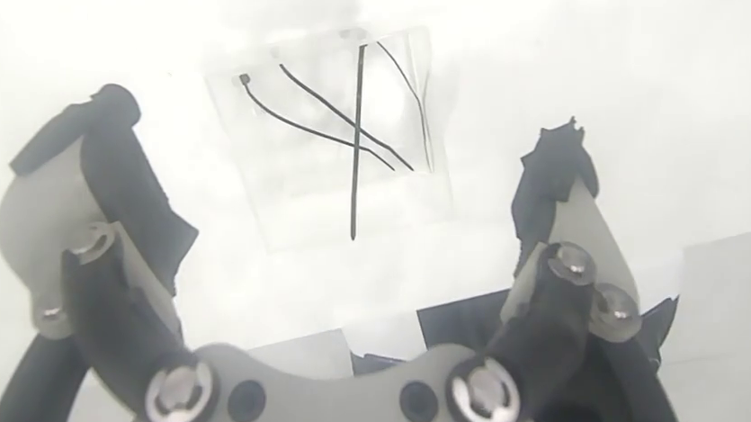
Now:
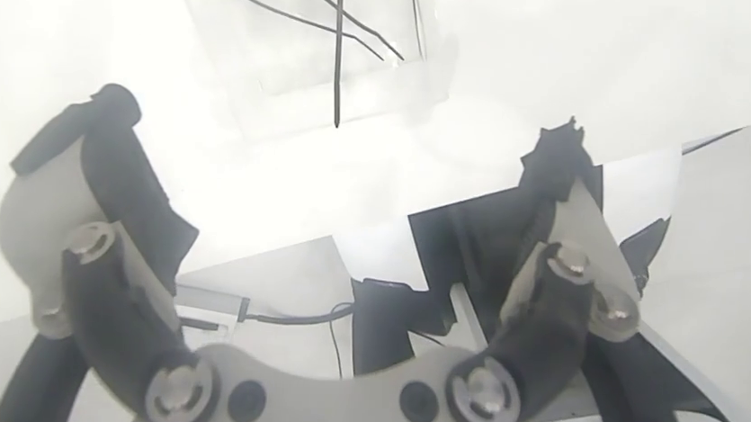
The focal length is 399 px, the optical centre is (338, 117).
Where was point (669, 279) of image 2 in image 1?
[680, 361]
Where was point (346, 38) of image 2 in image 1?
[362, 151]
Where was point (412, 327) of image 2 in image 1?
hidden
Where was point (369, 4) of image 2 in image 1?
[383, 124]
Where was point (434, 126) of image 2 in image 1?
[442, 230]
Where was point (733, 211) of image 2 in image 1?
[743, 286]
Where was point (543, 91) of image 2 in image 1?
hidden
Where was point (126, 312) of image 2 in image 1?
on the gripper
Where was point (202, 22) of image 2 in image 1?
[232, 135]
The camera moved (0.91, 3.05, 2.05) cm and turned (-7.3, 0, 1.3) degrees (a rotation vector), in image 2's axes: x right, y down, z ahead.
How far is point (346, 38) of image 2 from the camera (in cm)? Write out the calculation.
In image 1: (362, 151)
Lens distortion: small
With the camera's turn undone = (362, 151) rotated by (7.3, 0, -1.3) degrees = (362, 100)
Disparity in y = 100 - 38 = 62 px
Pixels from centre = 100 - 117 = -17 px
Depth = (focal length * move down - pixels from centre * move ahead) / disparity = (399 * 3.05 - (-17) * 2.05) / 62 = (1216.95 - (-34.85)) / 62 = 1251.8 / 62 = 20.2 cm
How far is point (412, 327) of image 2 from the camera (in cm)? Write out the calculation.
In image 1: hidden, so can't triangulate
Depth: about 83.5 cm
